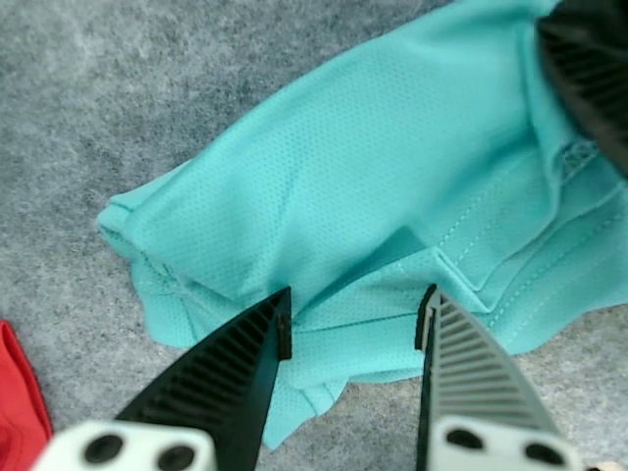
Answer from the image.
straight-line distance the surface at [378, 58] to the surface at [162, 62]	6cm
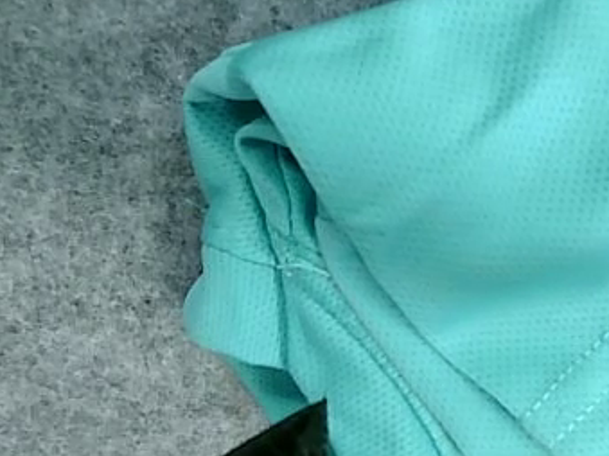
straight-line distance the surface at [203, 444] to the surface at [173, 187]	6cm
